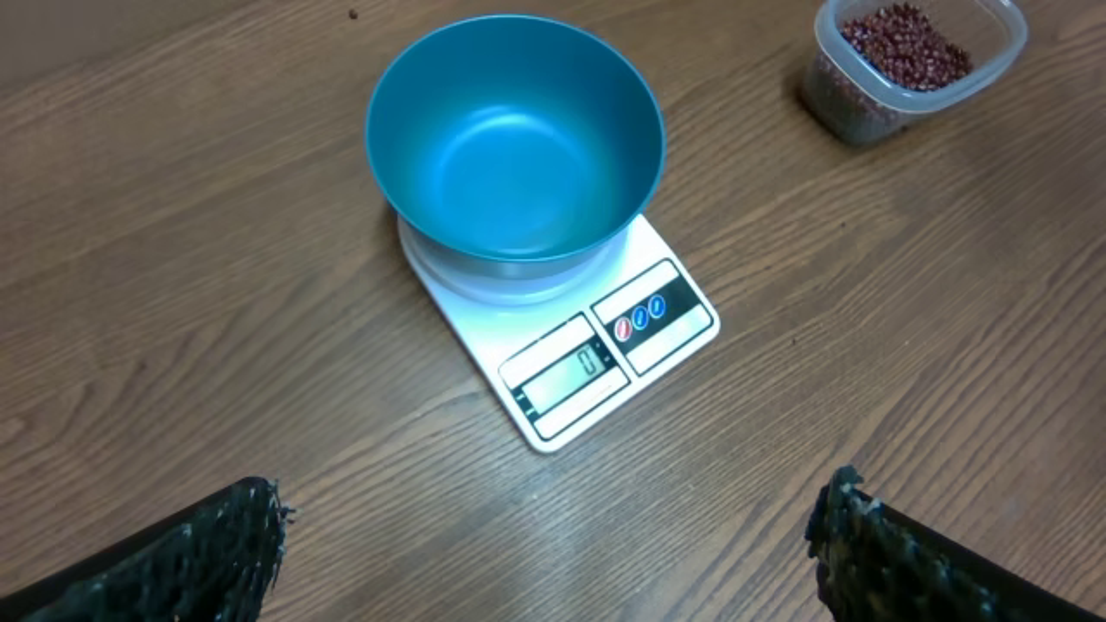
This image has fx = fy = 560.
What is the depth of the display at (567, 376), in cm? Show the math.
True size ≈ 5.0 cm
Edges: (531, 401), (596, 356)
Apparent size = √((596 - 531)² + (401 - 356)²) = 79 px
Depth = focal length · true size / apparent size = 560 · 5.0 / 79 = 35.4 cm
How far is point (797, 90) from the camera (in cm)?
47.9
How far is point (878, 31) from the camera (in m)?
0.452
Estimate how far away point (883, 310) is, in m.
0.410
